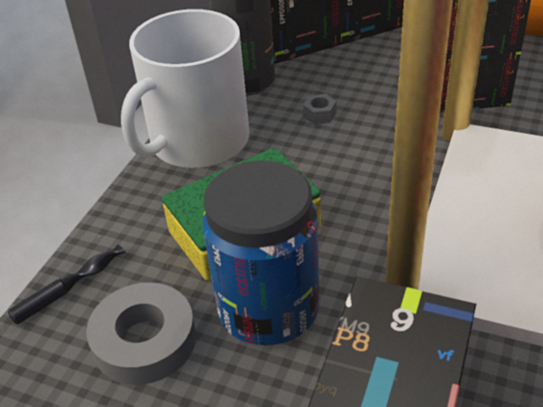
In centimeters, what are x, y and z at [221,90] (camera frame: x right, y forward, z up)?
(-3.9, 57.8, 8.8)

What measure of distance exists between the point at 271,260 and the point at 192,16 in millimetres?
279

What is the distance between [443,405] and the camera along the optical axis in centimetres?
36.7

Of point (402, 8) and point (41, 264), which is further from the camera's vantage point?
point (41, 264)

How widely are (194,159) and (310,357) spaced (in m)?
0.214

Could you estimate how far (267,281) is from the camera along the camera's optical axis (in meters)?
0.432

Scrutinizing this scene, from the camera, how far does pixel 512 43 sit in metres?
0.611

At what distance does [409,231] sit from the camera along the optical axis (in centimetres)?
42.9

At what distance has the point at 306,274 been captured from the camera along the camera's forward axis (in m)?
0.447

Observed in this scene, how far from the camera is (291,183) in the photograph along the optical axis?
435 millimetres

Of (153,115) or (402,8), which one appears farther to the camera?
(402,8)

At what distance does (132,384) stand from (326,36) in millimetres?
411

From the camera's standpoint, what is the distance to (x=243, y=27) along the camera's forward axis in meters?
0.639

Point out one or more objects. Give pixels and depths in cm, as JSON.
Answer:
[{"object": "mug", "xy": [188, 94], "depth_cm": 56.9}, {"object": "jar", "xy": [262, 251], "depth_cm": 42.0}]

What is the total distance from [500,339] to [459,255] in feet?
0.216

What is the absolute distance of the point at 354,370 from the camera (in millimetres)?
384

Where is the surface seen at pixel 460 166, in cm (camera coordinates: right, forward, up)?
(14.8, 58.1, 2.9)
